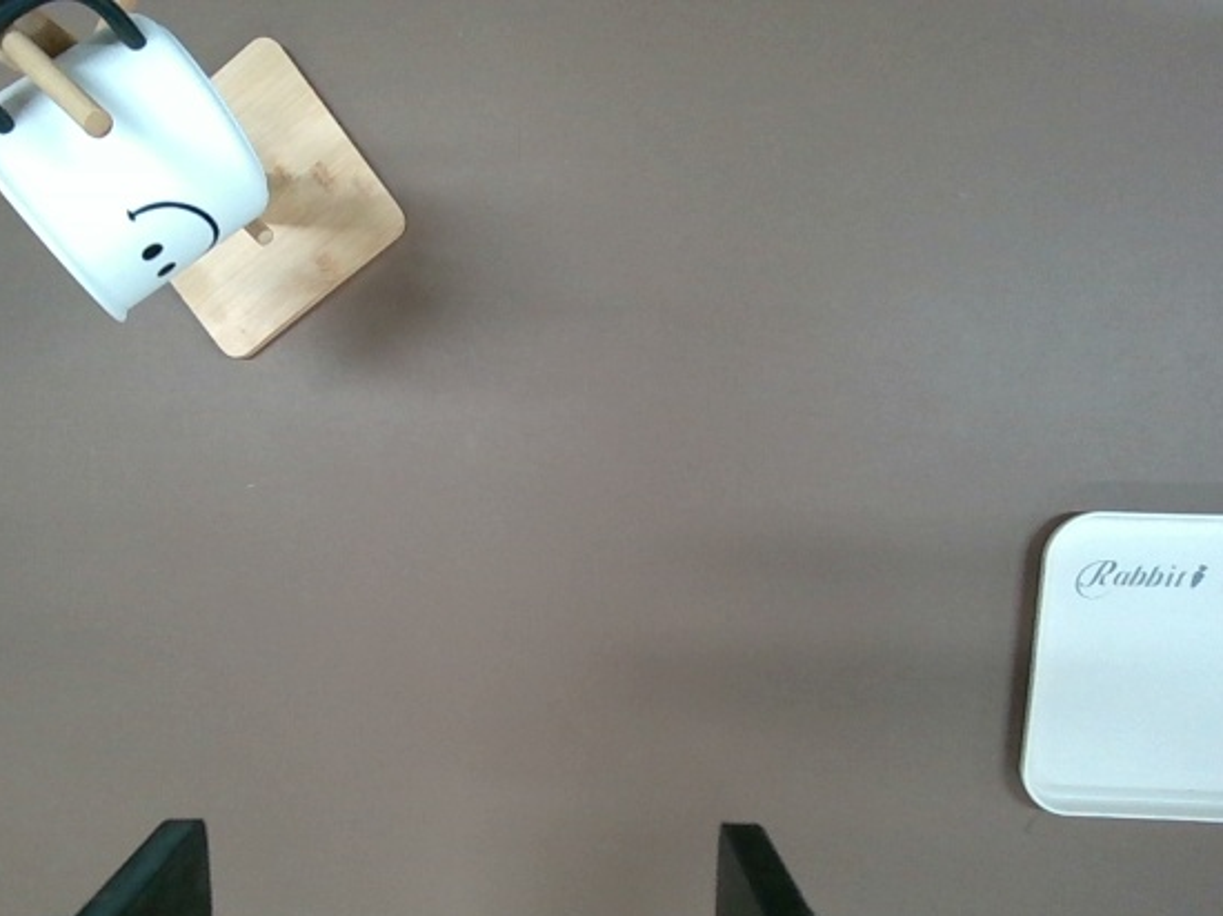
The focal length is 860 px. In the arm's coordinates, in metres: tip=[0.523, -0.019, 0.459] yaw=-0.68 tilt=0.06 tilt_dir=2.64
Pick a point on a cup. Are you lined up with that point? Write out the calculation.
Cup: pixel (112, 170)
Spot straight below the gripper: (543, 565)
Offset right in the picture ~ -0.148 m
Offset up in the picture ~ 0.188 m
Picture right, in the arm's axes = (cos(yaw), sin(yaw)) = (cos(-0.68), sin(-0.68)) = (0.778, -0.629)
Picture up, in the arm's axes = (-sin(yaw), cos(yaw)) = (0.629, 0.778)
Move = offset right * picture right + offset up * picture up = -0.148 * (0.778, -0.629) + 0.188 * (0.629, 0.778) = (0.003, 0.239) m
New position = tip + move = (0.523, -0.019) + (0.003, 0.239) = (0.526, 0.220) m
Distance to move = sqrt(0.003**2 + 0.239**2) = 0.239 m
Lined up (within 0.02 m)? 0.239 >= 0.02, so no
